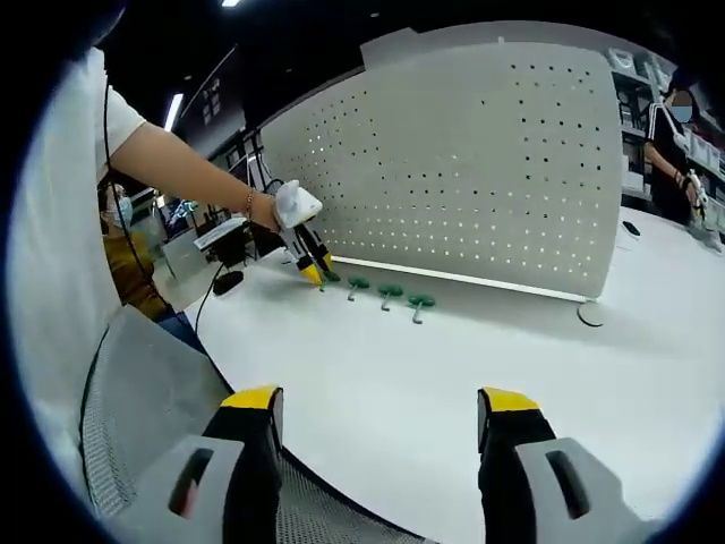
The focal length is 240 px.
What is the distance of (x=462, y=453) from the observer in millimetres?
160

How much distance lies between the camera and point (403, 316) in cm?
34.5

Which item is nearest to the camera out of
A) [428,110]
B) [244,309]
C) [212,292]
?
[428,110]

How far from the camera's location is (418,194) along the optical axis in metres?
0.36

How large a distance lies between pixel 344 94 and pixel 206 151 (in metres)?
0.76

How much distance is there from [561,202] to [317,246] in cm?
43.1

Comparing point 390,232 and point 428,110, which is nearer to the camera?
point 428,110

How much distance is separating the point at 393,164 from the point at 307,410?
1.206 ft

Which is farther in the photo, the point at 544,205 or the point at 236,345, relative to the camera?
the point at 236,345

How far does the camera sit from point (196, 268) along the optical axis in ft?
11.04

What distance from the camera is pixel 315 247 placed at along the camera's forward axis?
466 millimetres

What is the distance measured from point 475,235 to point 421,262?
0.381 ft

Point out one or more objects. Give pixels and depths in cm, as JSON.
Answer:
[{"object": "pegboard", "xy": [476, 170], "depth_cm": 28.6}]

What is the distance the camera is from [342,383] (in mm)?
259

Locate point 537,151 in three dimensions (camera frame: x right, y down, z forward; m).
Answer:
(0.204, -0.162, 0.220)

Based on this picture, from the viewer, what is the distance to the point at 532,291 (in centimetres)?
32.2

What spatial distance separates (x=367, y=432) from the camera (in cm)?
20.0

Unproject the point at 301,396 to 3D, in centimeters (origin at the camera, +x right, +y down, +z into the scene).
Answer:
(-8.8, 13.8, 25.0)
